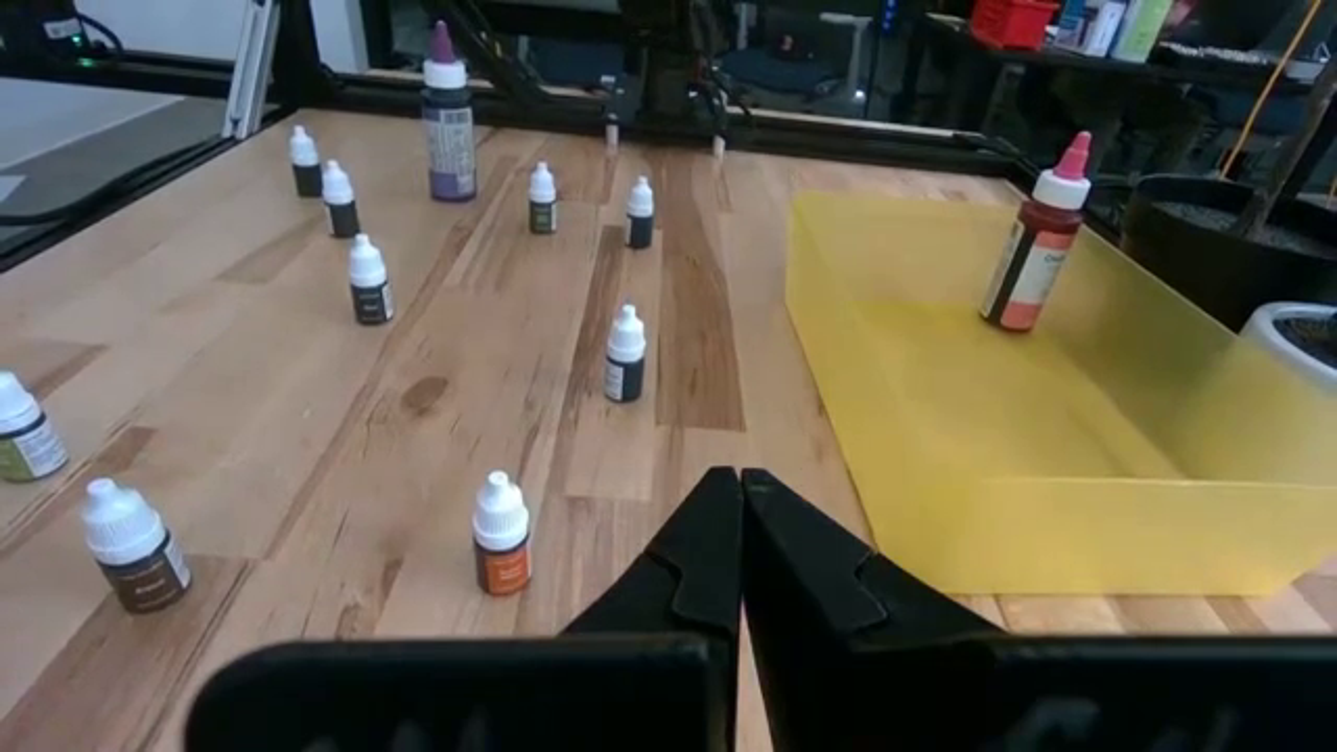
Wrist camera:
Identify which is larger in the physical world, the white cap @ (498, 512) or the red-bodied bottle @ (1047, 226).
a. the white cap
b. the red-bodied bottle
b
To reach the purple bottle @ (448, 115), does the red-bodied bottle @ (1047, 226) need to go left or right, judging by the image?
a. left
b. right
a
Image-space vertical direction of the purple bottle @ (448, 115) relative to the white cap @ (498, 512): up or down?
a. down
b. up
b
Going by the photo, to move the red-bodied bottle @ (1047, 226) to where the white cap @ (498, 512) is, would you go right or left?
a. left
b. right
a
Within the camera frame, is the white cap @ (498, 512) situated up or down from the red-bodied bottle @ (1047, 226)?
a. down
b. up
a
